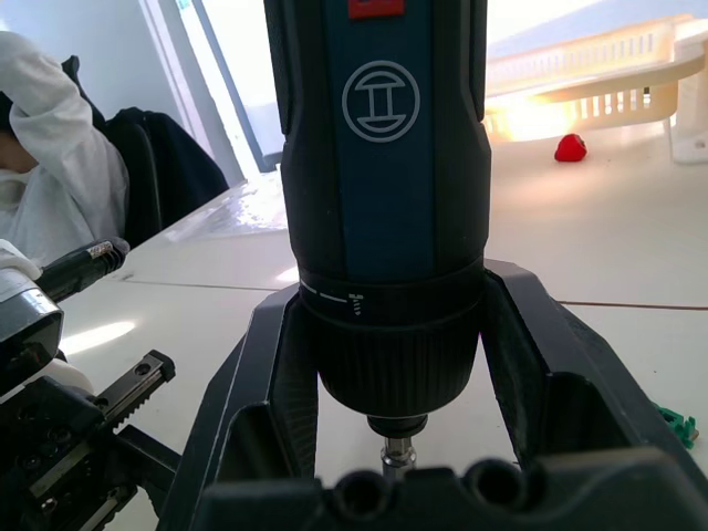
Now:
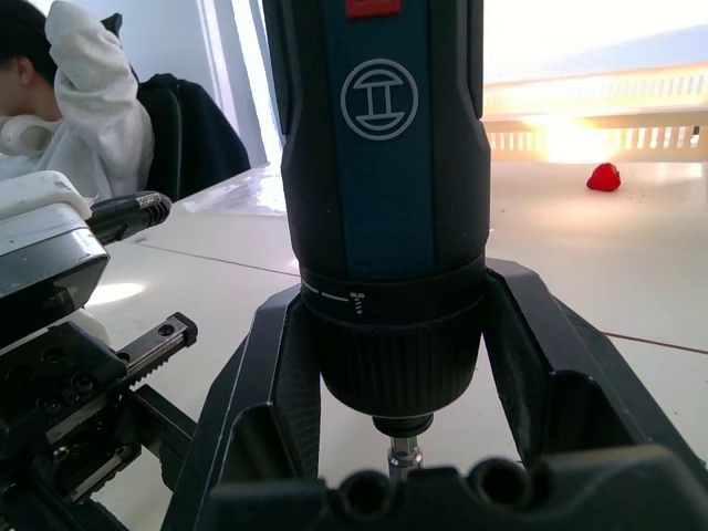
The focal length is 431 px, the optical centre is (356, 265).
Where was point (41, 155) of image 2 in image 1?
[17, 207]
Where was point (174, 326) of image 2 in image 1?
[150, 364]
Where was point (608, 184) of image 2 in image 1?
[575, 154]
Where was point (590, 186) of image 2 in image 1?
[557, 158]
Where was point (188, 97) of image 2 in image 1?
[156, 128]
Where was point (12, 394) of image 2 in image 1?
out of view
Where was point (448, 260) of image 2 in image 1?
on the gripper
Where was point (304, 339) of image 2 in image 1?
on the gripper
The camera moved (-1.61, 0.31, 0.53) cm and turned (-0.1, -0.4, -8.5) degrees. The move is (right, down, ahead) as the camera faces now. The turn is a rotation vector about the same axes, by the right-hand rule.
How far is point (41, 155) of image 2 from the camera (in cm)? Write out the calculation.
Match in image 1: (17, 207)
Lens distortion: too large to triangulate
Depth by eye: about 81.2 cm
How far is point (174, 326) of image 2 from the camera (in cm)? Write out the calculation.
Match in image 1: (150, 364)
Lens distortion: small
With the camera's turn undone = (150, 364) rotated by (0.1, 0.4, 8.5) degrees = (141, 332)
Disparity in x = 141 - 174 = -33 px
Pixels from centre = 141 - 356 = -215 px
Depth = (focal length * move right - pixels from centre * move ahead) / disparity = (431 * (-1.61) - (-215) * 0.53) / (-33) = (-693.91 - (-113.95)) / (-33) = -579.96 / (-33) = 17.6 cm
